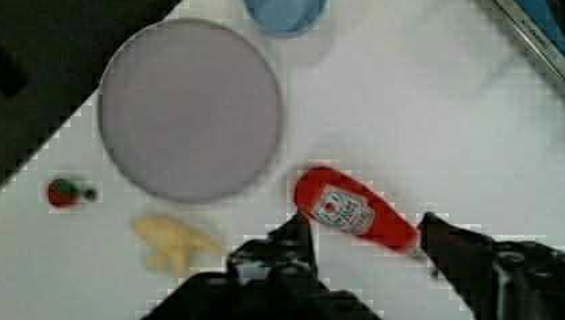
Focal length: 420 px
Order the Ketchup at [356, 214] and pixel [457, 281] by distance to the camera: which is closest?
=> pixel [457, 281]
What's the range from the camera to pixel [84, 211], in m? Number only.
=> 0.568
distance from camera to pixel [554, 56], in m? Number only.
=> 0.557
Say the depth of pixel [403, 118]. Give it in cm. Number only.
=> 58.5
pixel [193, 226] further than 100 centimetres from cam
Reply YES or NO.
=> NO
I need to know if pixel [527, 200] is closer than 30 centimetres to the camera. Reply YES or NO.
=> NO
